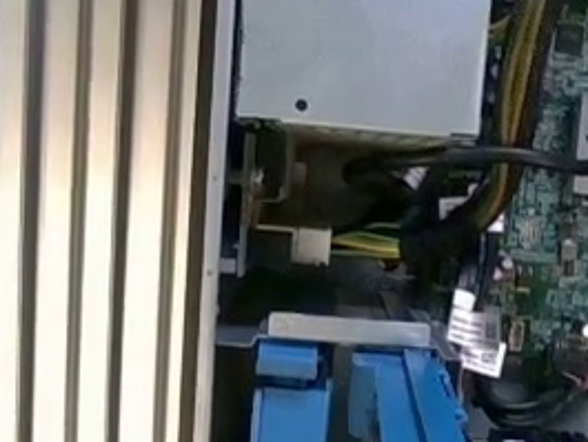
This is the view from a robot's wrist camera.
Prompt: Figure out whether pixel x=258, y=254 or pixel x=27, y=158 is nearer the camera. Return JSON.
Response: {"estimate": "pixel x=258, y=254"}

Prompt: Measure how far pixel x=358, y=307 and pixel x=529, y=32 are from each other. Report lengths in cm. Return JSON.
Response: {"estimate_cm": 10.9}

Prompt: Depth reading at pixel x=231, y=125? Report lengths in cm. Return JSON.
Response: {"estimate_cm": 24.7}

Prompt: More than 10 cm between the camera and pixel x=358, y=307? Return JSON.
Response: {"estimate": true}

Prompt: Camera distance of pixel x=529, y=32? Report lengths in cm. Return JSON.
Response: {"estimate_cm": 28.5}

